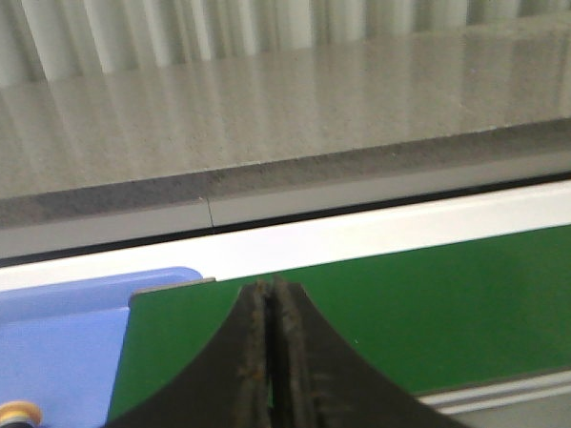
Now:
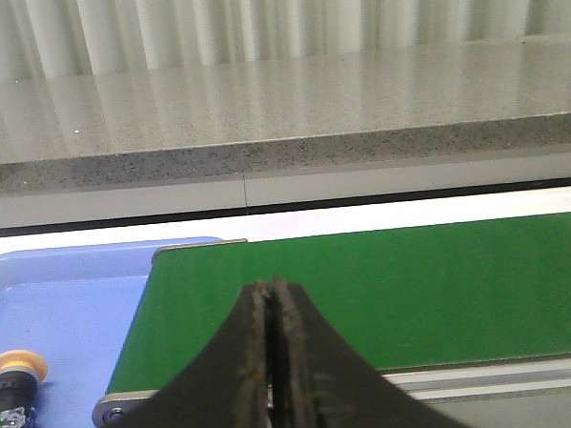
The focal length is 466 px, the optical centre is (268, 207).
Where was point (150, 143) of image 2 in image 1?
[115, 173]
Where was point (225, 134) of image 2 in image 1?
[187, 160]
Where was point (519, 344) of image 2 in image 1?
[444, 375]
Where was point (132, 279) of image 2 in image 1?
[113, 312]
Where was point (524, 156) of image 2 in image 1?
[462, 166]
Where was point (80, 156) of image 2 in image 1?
[48, 193]
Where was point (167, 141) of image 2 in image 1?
[132, 170]
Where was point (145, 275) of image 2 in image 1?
[125, 309]
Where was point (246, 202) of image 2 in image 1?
[212, 222]
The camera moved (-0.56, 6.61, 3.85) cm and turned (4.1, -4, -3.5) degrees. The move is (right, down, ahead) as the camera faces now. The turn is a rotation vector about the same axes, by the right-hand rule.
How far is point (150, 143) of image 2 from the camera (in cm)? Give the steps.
Match in image 1: (115, 173)
Lens distortion: small
Without the rotation = (115, 173) rotated by (-4.1, 4, 3.5) degrees = (152, 199)
Disparity in y = 199 − 143 = 56 px
Pixels from centre = 199 − 207 = -8 px
Depth = (focal length × move down − pixels from centre × move ahead) / disparity = (466 × 6.61 − (-8) × 3.85) / 56 = (3080.26 − (-30.8)) / 56 = 3111.06 / 56 = 55.6 cm
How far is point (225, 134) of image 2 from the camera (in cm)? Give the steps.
Match in image 1: (187, 160)
Lens distortion: small
Without the rotation = (187, 160) rotated by (-4.1, 4, 3.5) degrees = (222, 190)
Disparity in y = 190 − 134 = 56 px
Pixels from centre = 190 − 207 = -17 px
Depth = (focal length × move down − pixels from centre × move ahead) / disparity = (466 × 6.61 − (-17) × 3.85) / 56 = (3080.26 − (-65.45)) / 56 = 3145.71 / 56 = 56.2 cm
